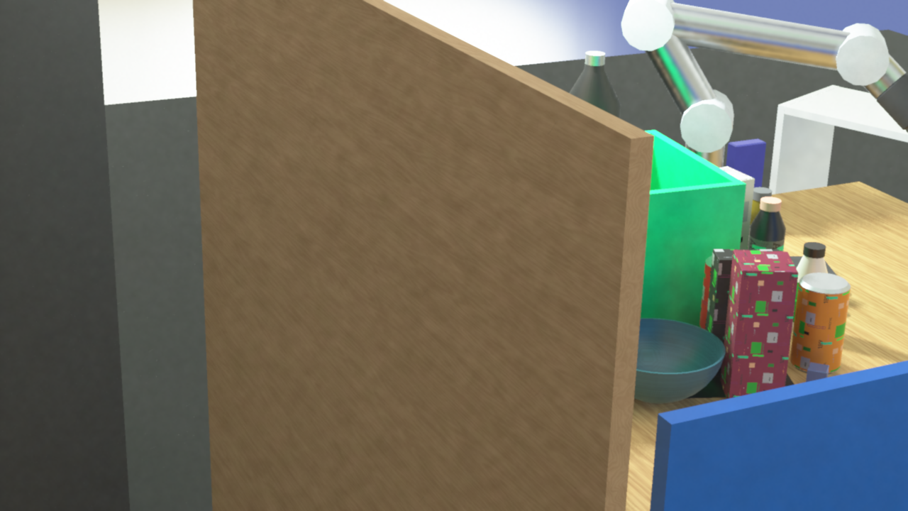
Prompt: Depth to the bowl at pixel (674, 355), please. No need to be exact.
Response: 2.0 metres

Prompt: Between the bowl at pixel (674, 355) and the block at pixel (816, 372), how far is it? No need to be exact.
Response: 0.2 metres

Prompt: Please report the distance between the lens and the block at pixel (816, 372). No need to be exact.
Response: 1.9 metres

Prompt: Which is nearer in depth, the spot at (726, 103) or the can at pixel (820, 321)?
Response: the can at pixel (820, 321)

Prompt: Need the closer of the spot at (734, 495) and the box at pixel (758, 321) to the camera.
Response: the spot at (734, 495)

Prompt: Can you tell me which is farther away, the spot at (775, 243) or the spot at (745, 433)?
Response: the spot at (775, 243)

